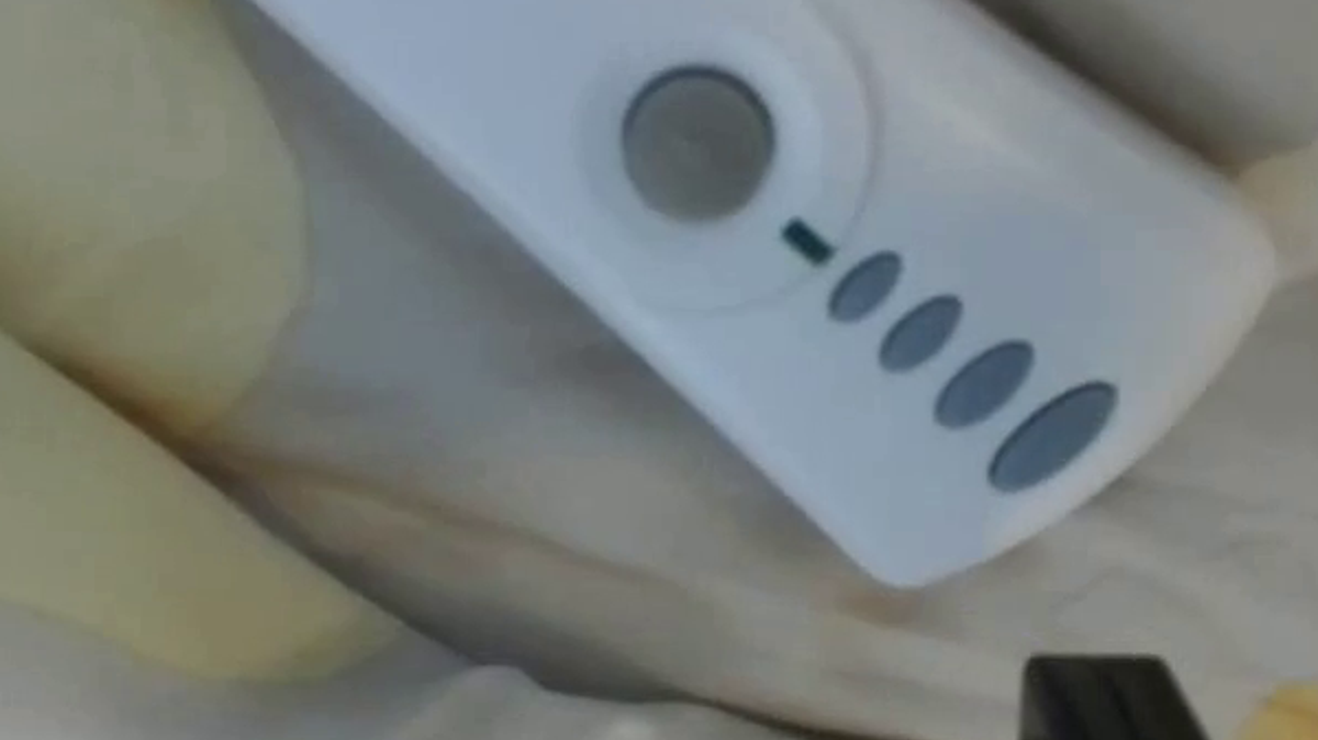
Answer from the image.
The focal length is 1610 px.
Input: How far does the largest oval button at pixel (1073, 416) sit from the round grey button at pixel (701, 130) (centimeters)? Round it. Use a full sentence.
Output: The straight-line distance between the round grey button at pixel (701, 130) and the largest oval button at pixel (1073, 416) is 5 cm.
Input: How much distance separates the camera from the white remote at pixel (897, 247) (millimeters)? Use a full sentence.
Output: The estimated depth of the white remote at pixel (897, 247) from the camera is 165 mm.
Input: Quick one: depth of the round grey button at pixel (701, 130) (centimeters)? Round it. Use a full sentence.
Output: The round grey button at pixel (701, 130) is at a depth of 16 cm.
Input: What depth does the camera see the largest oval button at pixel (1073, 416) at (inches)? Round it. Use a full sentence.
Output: Along the camera's viewing axis, the largest oval button at pixel (1073, 416) is 7 in out.
